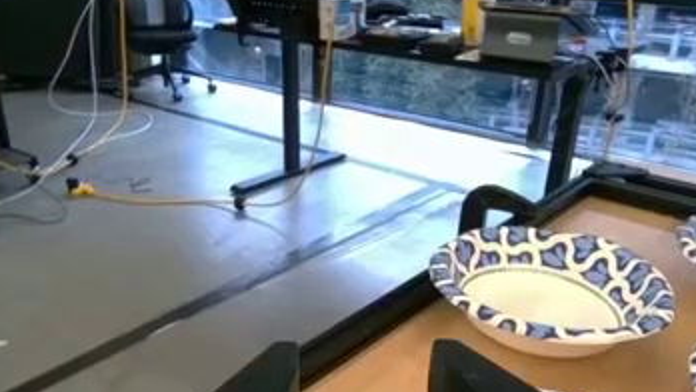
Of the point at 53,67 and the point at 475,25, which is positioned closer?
the point at 475,25

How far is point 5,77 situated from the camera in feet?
14.027

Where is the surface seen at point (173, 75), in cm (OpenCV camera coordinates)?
(-123.2, -84.1, 455.5)

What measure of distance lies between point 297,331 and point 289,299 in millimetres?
187

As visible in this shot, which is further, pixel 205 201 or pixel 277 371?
pixel 205 201

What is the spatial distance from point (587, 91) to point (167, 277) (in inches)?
60.64

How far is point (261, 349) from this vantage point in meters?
1.871

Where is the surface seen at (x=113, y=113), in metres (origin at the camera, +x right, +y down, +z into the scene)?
(-1.518, -0.531, 4.142)

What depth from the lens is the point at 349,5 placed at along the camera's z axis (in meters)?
2.393

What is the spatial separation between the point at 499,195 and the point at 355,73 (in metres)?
3.354

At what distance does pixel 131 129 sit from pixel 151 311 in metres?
2.063

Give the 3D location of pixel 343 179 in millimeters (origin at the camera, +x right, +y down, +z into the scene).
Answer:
(-31, -78, 3213)

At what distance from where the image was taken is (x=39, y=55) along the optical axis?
4.198 meters

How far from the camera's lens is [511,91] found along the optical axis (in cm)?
355.9

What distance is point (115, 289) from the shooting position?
2.174m

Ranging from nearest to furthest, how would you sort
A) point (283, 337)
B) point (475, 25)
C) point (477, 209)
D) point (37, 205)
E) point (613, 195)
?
point (477, 209) < point (613, 195) < point (283, 337) < point (475, 25) < point (37, 205)

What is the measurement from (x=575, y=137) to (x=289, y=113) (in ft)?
4.524

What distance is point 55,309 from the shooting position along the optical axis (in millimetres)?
2041

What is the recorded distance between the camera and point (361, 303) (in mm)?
2137

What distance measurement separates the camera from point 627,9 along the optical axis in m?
3.069

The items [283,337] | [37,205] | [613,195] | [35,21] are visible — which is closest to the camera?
[613,195]

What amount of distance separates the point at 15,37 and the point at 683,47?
12.564 ft

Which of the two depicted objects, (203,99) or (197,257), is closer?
(197,257)
